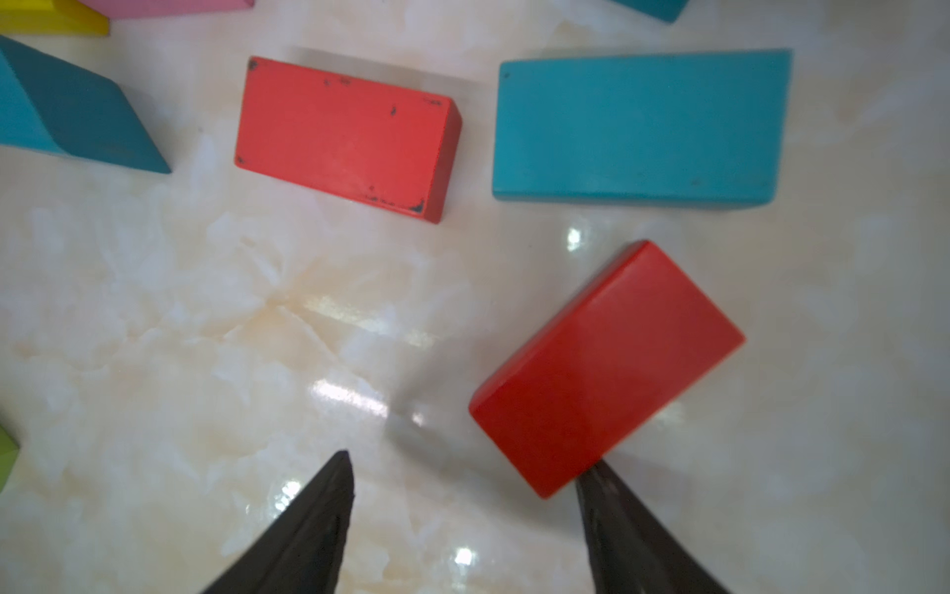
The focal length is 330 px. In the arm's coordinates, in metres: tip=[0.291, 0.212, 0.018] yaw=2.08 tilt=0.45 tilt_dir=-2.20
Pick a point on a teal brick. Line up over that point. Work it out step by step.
Teal brick: pixel (631, 128)
Where the gripper would land: (472, 454)
Offset right in the picture ≈ 0.039 m
Offset up in the picture ≈ 0.085 m
Picture right, in the arm's axes = (cos(yaw), sin(yaw)) = (cos(2.08), sin(2.08)) = (-0.487, 0.873)
Picture up, in the arm's axes = (-sin(yaw), cos(yaw)) = (-0.873, -0.487)
Move = offset right · picture right + offset up · picture up = 0.039 · (-0.487, 0.873) + 0.085 · (-0.873, -0.487) = (-0.093, -0.007) m
New position = tip + move = (0.291, 0.212) + (-0.093, -0.007) = (0.198, 0.205) m
Length of the move = √((-0.093)² + (-0.007)²) = 0.093 m
Lined up already (within 0.02 m)? 0.093 ≥ 0.02, so no
